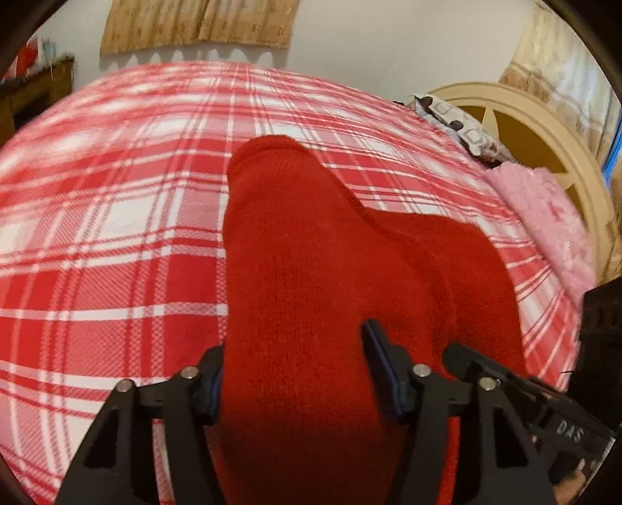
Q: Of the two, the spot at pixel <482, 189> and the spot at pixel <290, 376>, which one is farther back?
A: spot at pixel <482, 189>
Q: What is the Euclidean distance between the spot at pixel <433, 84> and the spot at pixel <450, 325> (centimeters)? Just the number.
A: 184.1
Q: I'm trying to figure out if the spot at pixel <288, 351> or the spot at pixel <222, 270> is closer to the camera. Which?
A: spot at pixel <288, 351>
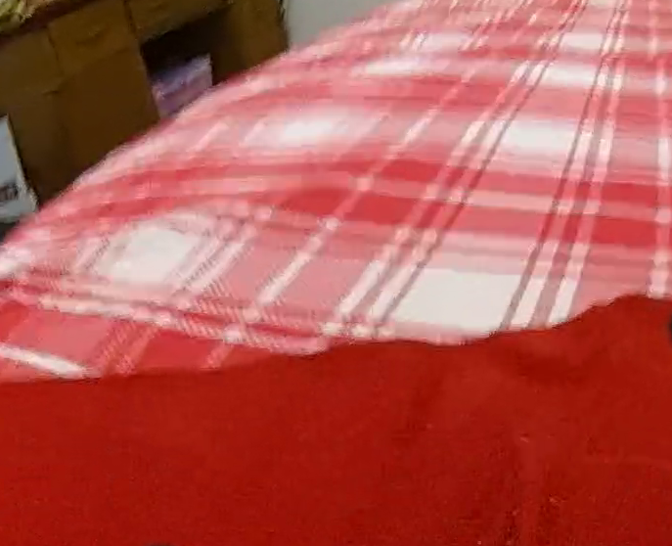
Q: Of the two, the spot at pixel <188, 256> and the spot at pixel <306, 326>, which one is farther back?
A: spot at pixel <188, 256>
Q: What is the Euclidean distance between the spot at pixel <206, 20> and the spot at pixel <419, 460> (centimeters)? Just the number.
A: 207.8
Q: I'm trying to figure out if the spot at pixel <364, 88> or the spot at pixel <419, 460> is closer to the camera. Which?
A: spot at pixel <419, 460>
